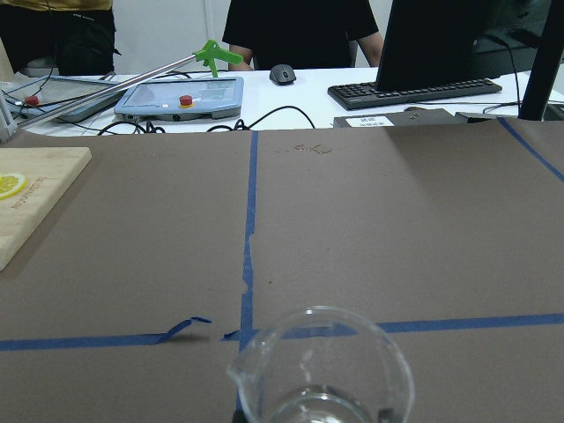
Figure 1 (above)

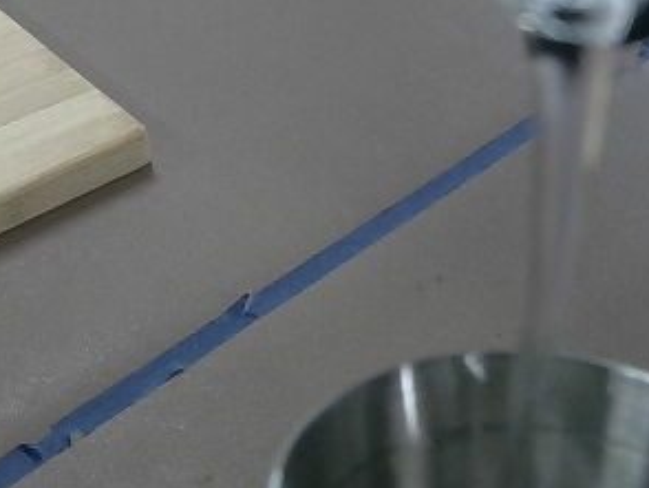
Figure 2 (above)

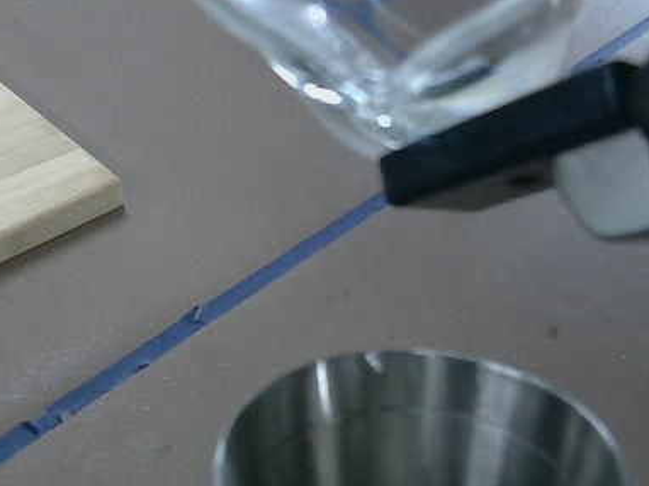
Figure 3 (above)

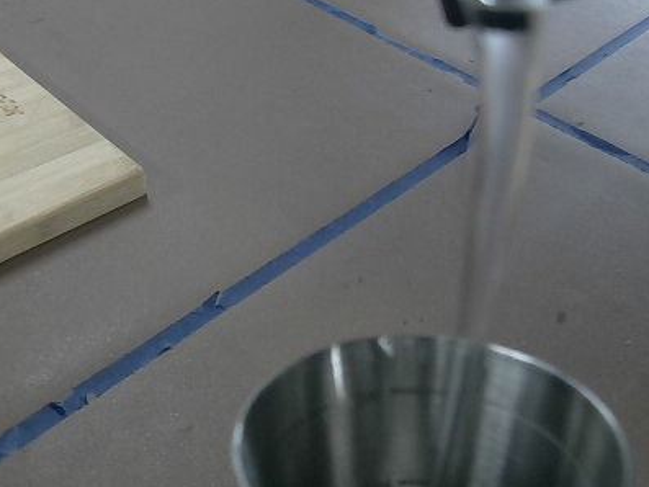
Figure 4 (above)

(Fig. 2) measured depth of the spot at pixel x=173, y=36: 48.1 cm
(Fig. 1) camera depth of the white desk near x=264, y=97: 107.3 cm
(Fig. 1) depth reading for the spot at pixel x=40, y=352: 31.7 cm
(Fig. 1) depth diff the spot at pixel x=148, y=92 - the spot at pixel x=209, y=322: 69.5 cm
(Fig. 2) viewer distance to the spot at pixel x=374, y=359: 34.4 cm
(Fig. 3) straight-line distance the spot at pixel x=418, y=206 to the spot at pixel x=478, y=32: 3.7 cm
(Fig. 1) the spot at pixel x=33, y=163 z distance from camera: 53.6 cm
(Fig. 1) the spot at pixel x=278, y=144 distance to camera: 61.3 cm
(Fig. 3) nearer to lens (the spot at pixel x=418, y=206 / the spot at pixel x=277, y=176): the spot at pixel x=418, y=206
